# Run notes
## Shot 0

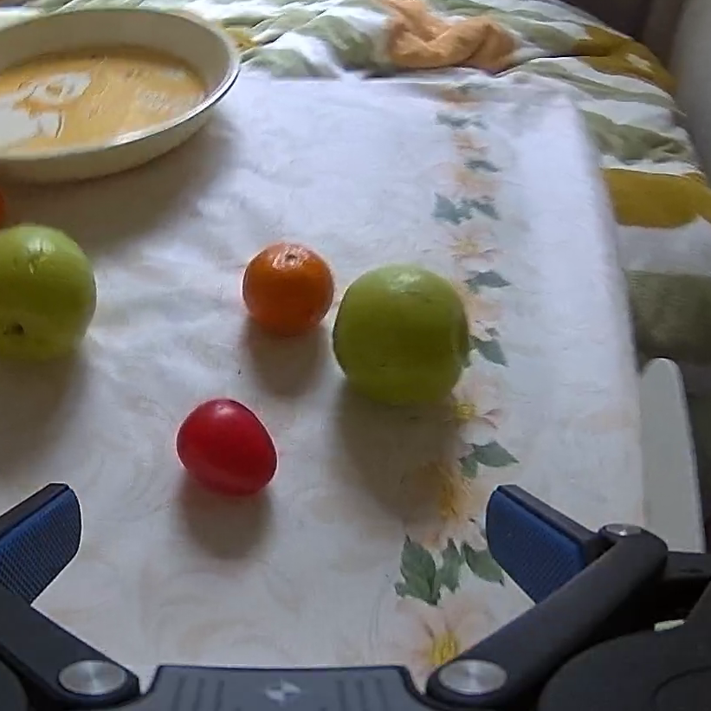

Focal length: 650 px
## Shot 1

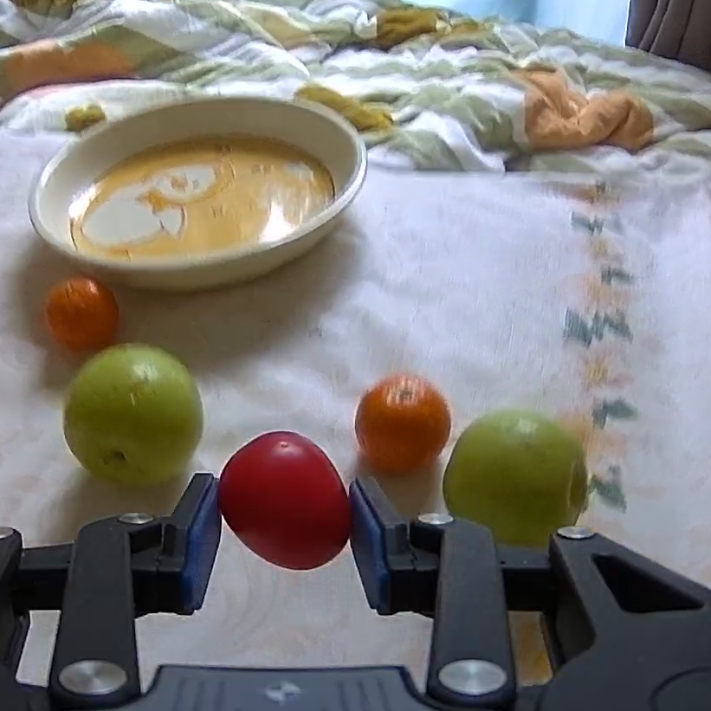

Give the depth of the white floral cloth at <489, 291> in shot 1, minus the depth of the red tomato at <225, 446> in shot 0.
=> 4.3 inches
